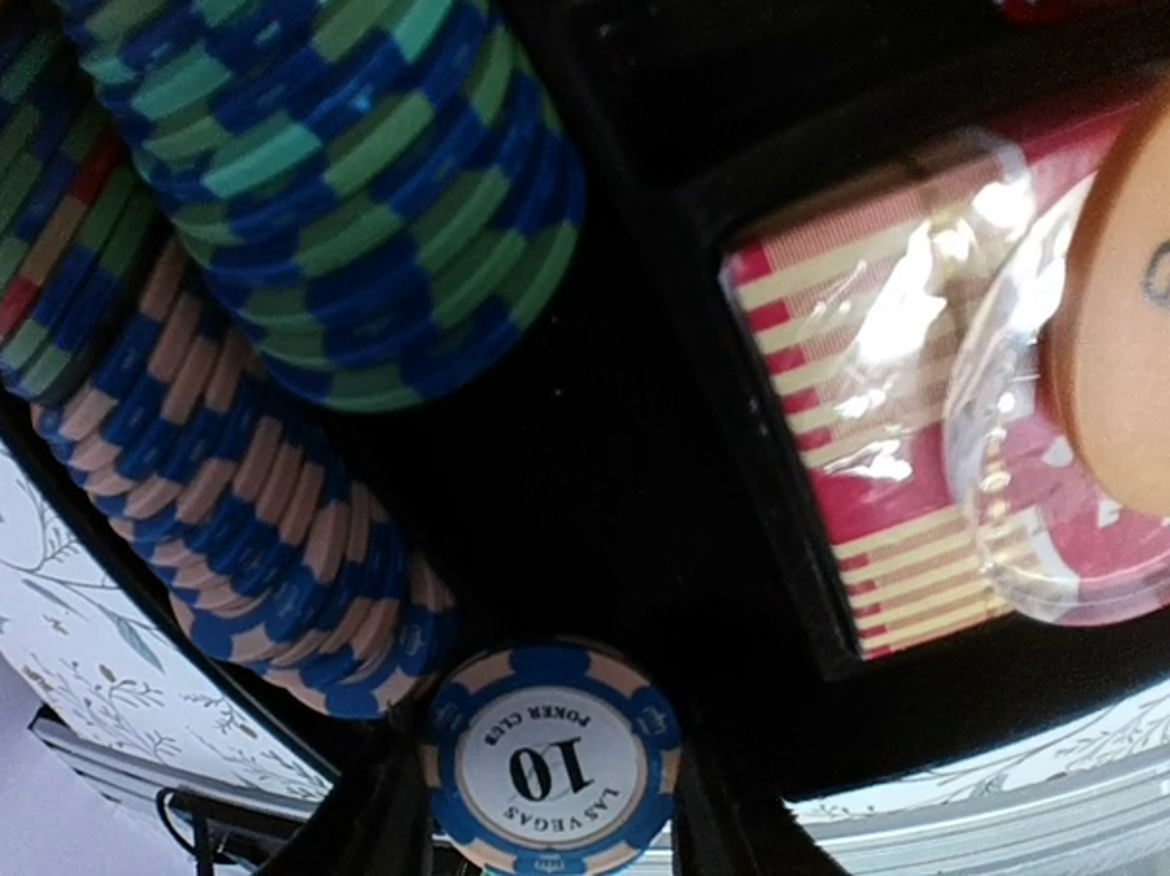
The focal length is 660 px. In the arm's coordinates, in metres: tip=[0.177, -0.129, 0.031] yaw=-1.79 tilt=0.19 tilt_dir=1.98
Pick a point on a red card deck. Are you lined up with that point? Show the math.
Red card deck: pixel (882, 437)
Going straight down, the gripper lands at: (551, 736)
Gap right in the image ≈ 0.036 m
Gap up in the image ≈ 0.056 m
Image right, in the arm's axes = (cos(yaw), sin(yaw)) = (cos(-1.79), sin(-1.79)) = (-0.217, -0.976)
Image up, in the arm's axes = (-sin(yaw), cos(yaw)) = (0.976, -0.217)
Move = gap right × image right + gap up × image up = 0.036 × (-0.217, -0.976) + 0.056 × (0.976, -0.217) = (0.047, -0.047) m
New position = tip + move = (0.177, -0.129) + (0.047, -0.047) = (0.224, -0.176) m
Length of the move = √(0.047² + (-0.047)²) = 0.066 m
Lined up (within 0.02 m)? 0.066 ≥ 0.02, so no
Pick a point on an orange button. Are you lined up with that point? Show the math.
Orange button: pixel (1113, 339)
Going straight down, the gripper lands at: (551, 736)
Gap right in the image ≈ 0.050 m
Gap up in the image ≈ 0.077 m
Image right, in the arm's axes = (cos(yaw), sin(yaw)) = (cos(-1.79), sin(-1.79)) = (-0.217, -0.976)
Image up, in the arm's axes = (-sin(yaw), cos(yaw)) = (0.976, -0.217)
Move = gap right × image right + gap up × image up = 0.050 × (-0.217, -0.976) + 0.077 × (0.976, -0.217) = (0.064, -0.066) m
New position = tip + move = (0.177, -0.129) + (0.064, -0.066) = (0.241, -0.195) m
Length of the move = √(0.064² + (-0.066)²) = 0.092 m
Lined up (within 0.02 m)? 0.092 ≥ 0.02, so no
